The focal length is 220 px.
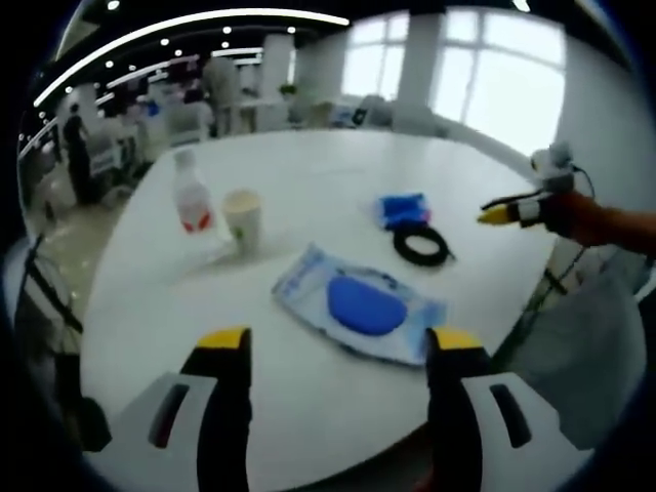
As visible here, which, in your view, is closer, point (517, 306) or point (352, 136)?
point (517, 306)

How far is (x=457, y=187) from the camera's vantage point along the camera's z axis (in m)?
0.670

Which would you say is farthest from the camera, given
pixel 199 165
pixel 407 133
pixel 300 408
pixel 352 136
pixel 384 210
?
pixel 407 133

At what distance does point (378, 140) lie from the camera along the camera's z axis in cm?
102.8

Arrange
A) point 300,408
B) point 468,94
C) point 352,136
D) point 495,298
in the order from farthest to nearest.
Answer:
point 468,94, point 352,136, point 495,298, point 300,408

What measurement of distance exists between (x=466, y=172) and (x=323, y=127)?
2329 millimetres

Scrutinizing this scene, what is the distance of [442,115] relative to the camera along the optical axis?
2.213 m

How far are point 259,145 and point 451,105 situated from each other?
2505mm

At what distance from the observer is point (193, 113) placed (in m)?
1.597

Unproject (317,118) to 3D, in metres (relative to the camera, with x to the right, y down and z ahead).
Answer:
(-0.261, -1.673, 2.632)

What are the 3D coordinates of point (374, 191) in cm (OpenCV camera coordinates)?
(9.6, -12.6, 53.2)

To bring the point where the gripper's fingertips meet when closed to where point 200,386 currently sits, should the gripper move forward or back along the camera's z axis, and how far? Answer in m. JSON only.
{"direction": "back", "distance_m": 0.071}

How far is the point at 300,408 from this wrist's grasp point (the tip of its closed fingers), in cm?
12.0

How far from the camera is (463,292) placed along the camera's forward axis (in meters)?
0.297

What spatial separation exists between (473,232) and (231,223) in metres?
0.498

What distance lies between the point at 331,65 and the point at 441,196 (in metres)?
4.985

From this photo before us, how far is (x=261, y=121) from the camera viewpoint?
246.7cm

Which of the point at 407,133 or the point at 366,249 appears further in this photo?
the point at 407,133

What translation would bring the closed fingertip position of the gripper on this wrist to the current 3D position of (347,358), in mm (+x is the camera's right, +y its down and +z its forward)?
(15, 75, 86)

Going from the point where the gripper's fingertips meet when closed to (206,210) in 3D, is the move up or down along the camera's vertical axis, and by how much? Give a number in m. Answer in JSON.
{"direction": "up", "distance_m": 0.090}

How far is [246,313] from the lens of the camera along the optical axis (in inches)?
9.37

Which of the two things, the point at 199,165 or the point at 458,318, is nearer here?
the point at 458,318

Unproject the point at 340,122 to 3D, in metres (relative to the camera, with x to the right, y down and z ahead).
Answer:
(0.060, -1.619, 2.665)

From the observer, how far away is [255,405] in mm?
156

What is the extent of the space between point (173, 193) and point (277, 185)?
30.5 centimetres

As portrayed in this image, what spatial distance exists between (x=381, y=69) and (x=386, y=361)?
13.153 ft

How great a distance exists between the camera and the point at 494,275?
0.335 m
